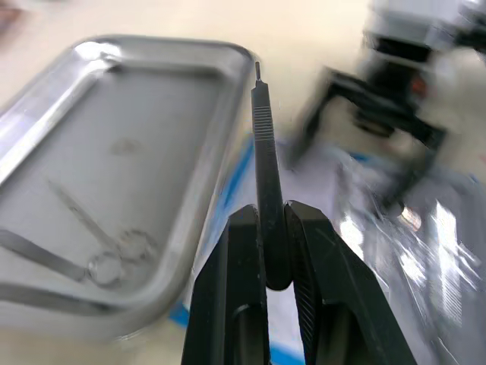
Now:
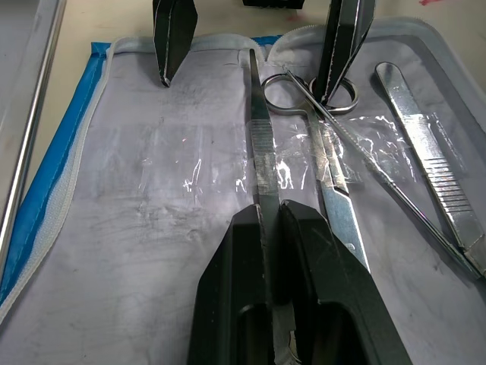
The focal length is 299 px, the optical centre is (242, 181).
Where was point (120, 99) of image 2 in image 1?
hidden
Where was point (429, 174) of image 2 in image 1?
[441, 287]
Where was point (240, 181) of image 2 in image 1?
hidden
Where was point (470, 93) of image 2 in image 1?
out of view
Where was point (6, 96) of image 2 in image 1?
[195, 146]
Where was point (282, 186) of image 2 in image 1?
hidden
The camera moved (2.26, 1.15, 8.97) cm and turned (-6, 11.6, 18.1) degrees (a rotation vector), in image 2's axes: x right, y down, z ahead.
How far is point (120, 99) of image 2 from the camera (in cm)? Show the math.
Match in image 1: hidden, so can't triangulate
Depth by eye ≈ 13.1 cm
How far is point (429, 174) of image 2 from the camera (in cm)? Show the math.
Match in image 1: (441, 287)
Lens distortion: small
With the camera's turn undone = (441, 287) rotated by (6, -11.6, -18.1) degrees = (376, 195)
Disparity in x = 376 − 429 = -53 px
Pixels from centre = 376 − 242 = 134 px
Depth = (focal length × move right − pixels from centre × move ahead) / disparity = (299 × 2.26 − 134 × 8.97) / (-53) = (675.74 − 1201.98) / (-53) = -526.24 / (-53) = 9.9 cm
